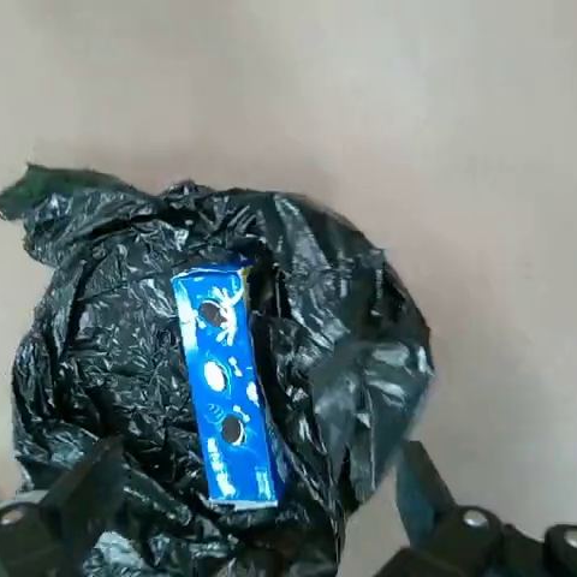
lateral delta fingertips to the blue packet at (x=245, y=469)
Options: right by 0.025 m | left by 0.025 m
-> left by 0.025 m
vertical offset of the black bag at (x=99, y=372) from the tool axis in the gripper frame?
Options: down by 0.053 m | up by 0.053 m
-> down by 0.053 m
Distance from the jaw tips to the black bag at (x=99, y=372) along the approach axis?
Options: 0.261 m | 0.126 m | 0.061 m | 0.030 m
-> 0.261 m
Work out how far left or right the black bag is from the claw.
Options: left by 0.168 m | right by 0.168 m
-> left by 0.168 m
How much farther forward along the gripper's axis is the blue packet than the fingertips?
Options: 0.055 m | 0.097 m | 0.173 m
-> 0.173 m
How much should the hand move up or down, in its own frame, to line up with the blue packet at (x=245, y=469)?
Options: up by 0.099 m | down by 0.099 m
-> down by 0.099 m
